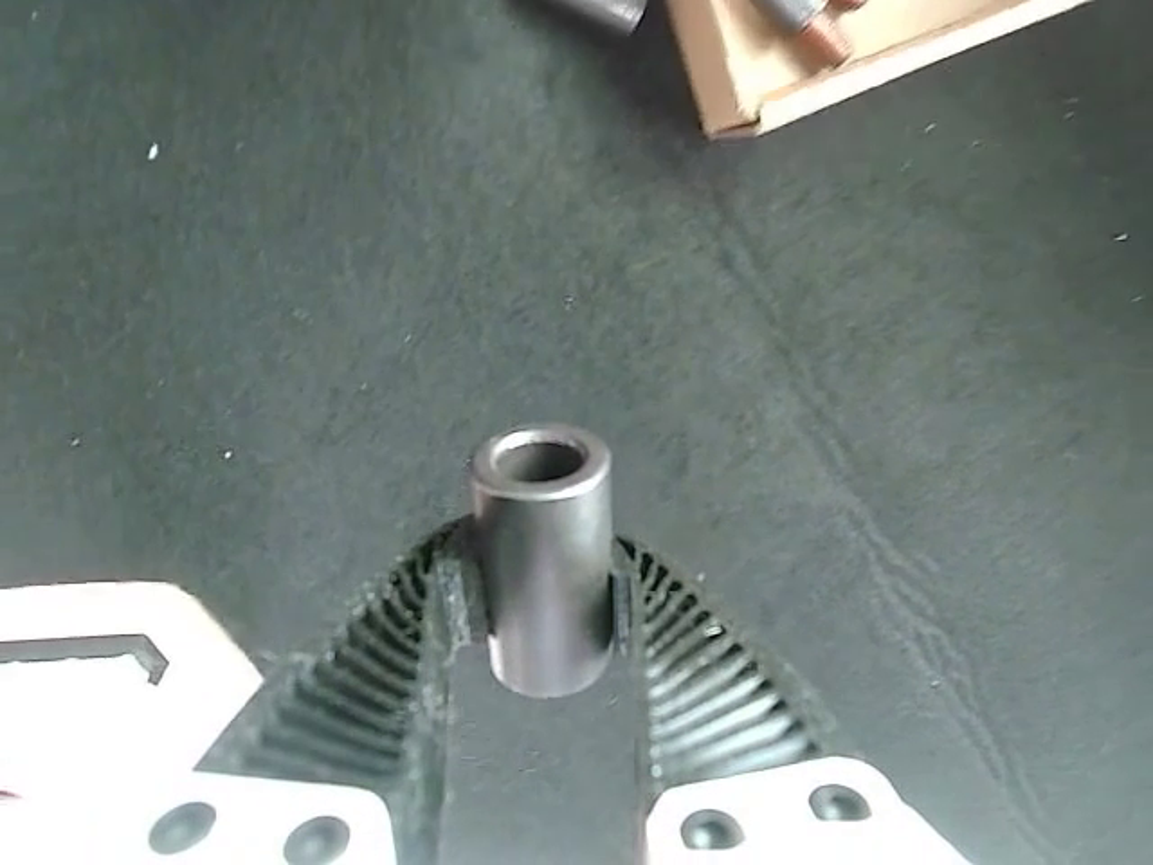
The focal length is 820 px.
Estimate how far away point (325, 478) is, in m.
0.274
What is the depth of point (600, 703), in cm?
31.5
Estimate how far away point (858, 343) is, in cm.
31.8
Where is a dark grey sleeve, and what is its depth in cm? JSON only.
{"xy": [541, 541], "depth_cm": 11.4}
